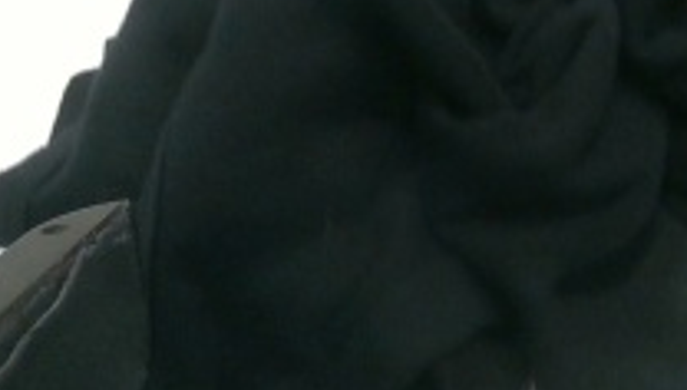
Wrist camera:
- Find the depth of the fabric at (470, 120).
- 127 millimetres.
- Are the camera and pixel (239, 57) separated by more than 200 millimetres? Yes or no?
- No.
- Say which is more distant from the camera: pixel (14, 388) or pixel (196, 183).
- Pixel (196, 183).
